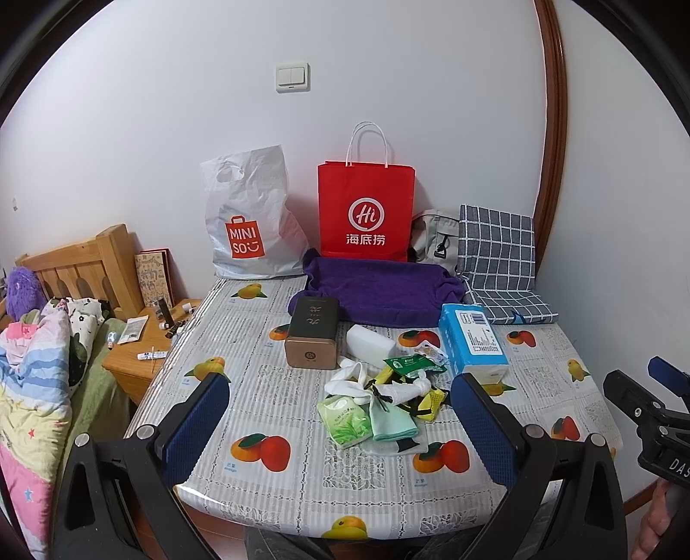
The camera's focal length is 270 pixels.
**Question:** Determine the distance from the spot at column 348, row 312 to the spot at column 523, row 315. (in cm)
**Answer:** 41.3 centimeters

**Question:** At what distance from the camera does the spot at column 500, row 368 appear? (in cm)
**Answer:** 37.1 centimeters

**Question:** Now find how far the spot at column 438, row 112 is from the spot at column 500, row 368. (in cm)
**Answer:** 65.4 centimeters

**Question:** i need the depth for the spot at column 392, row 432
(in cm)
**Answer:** 31.8 centimeters

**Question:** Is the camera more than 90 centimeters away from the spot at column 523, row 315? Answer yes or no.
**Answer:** no

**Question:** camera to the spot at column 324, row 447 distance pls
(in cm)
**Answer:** 31.7 centimeters

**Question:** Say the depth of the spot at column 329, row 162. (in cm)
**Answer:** 63.9 centimeters

